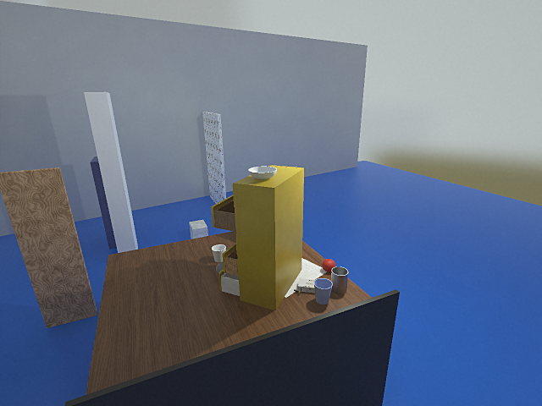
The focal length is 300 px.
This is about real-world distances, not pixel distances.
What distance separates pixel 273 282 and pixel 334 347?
0.354 meters

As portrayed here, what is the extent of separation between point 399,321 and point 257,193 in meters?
1.603

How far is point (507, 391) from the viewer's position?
5.240ft

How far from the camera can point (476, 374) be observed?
5.567 ft

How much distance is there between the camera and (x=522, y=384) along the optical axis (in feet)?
5.358

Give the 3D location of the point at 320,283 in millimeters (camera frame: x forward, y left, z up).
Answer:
(1406, -236, -385)

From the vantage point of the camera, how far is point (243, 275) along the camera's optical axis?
1.346 m

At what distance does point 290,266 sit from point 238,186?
503 mm

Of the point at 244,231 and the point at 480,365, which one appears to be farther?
the point at 480,365

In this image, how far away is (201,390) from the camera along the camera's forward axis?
38.42 inches

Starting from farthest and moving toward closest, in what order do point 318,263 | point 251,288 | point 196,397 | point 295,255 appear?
point 318,263 > point 295,255 > point 251,288 > point 196,397

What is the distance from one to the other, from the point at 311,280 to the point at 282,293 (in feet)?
0.616

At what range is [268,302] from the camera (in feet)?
4.373

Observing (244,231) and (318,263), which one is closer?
(244,231)

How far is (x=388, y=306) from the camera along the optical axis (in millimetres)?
1253

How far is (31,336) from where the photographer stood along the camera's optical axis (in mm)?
2023

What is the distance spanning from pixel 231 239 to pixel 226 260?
63.2cm

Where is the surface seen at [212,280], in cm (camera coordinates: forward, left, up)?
(156.3, 30.7, -41.0)

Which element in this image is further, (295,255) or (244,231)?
(295,255)

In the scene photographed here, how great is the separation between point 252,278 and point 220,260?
0.455m

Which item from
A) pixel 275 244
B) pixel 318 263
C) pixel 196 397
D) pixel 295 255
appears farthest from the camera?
pixel 318 263

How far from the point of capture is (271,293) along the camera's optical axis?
131.1 cm

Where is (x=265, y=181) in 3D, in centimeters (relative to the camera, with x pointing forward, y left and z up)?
(123.1, 2.3, 9.0)
